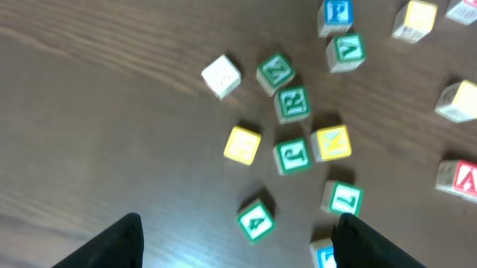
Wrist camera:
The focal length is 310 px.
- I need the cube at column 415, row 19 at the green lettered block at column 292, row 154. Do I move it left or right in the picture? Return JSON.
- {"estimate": "left"}
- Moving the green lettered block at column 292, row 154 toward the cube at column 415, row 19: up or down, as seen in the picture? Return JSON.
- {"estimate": "up"}
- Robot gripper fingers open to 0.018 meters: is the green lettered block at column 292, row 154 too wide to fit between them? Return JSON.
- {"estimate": true}
